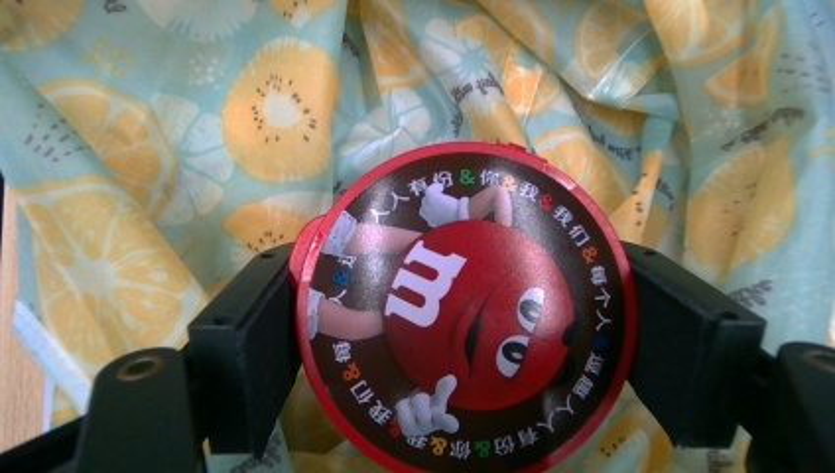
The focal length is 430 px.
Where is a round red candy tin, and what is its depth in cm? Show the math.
Pixel: (465, 308)
Opposite edges: (298, 306), (635, 306)
Size in the image = 635 − 298 = 337 px
Real size ≈ 5.8 cm
Depth = focal length × real size ÷ size in the image = 430 × 5.8 ÷ 337 = 7.4 cm
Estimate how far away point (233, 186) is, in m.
0.145
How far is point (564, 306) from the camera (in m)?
0.072
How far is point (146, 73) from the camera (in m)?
0.139
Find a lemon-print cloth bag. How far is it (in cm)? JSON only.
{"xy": [201, 113], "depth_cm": 14.6}
